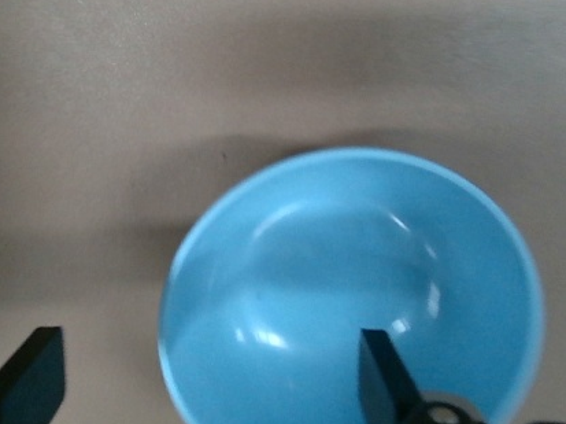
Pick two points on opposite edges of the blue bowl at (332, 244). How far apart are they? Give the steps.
Real span ≈ 13.4 cm
Edge pixels: (163, 370), (526, 249)
Apparent span = sqrt((526 - 163)^2 + (370 - 249)^2) = 383 px
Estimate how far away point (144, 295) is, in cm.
23.4
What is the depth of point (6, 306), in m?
0.233
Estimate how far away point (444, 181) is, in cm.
18.4
